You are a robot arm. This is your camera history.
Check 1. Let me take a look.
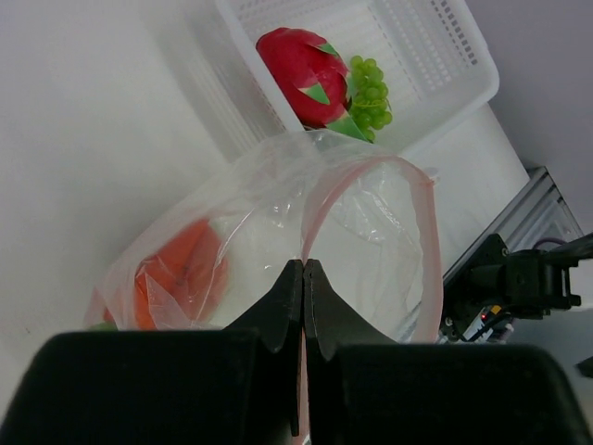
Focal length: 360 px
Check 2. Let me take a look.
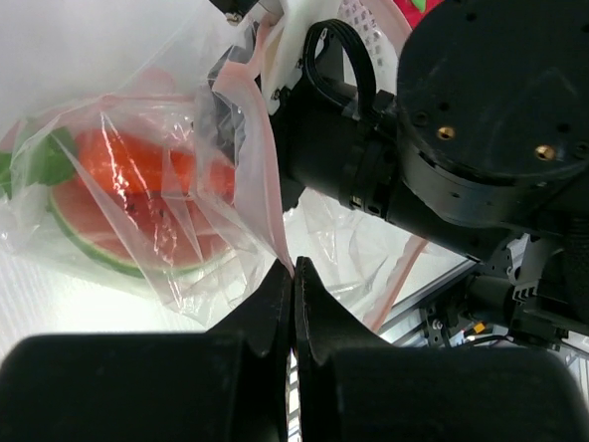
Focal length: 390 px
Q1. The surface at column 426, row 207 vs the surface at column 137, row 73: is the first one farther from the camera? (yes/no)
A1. no

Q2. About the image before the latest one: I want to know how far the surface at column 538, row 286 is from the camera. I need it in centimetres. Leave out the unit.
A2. 45.4

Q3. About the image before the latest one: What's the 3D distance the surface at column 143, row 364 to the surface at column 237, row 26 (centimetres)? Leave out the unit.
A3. 38.4

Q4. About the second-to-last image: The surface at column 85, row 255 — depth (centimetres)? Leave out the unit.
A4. 36.0

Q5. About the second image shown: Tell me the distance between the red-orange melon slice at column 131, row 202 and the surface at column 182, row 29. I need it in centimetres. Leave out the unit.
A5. 14.7

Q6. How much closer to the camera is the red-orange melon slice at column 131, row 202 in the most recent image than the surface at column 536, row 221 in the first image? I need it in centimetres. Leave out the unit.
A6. 39.5

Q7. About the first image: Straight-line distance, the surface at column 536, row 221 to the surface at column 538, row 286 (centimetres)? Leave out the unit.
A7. 27.0

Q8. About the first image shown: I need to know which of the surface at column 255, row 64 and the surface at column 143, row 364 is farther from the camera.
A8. surface at column 255, row 64

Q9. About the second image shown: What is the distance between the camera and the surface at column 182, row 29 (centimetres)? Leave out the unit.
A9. 30.8

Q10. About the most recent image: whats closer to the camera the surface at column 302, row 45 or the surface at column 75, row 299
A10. surface at column 302, row 45

